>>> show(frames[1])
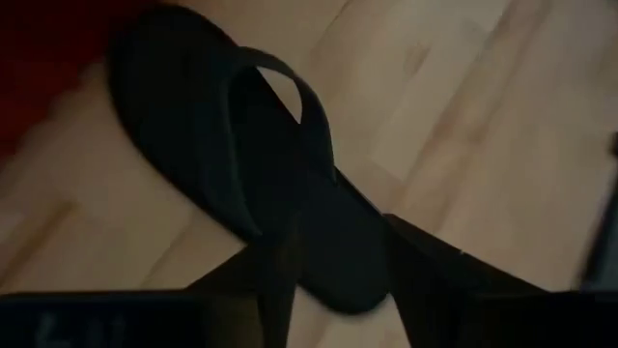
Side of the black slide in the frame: left.
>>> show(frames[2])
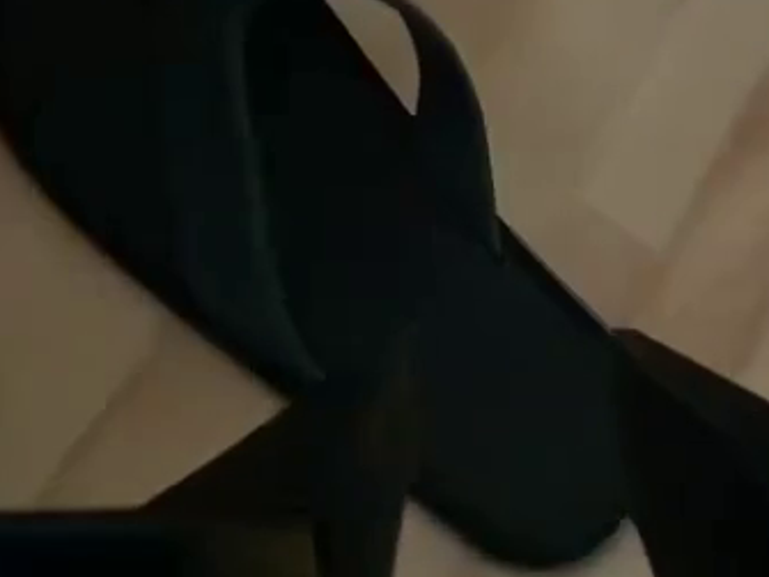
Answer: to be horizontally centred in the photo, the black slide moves right.
